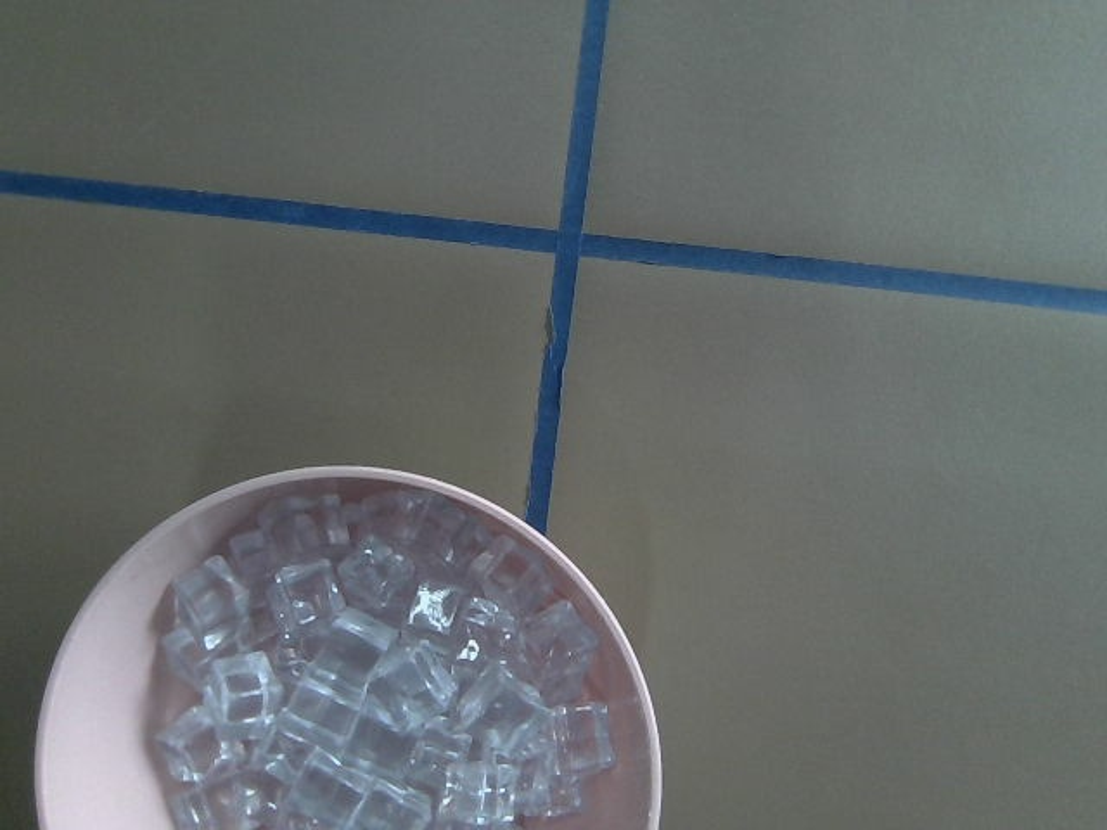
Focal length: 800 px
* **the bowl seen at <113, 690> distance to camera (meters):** 0.283
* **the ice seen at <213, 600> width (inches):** 1.0
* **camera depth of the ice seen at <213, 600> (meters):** 0.291
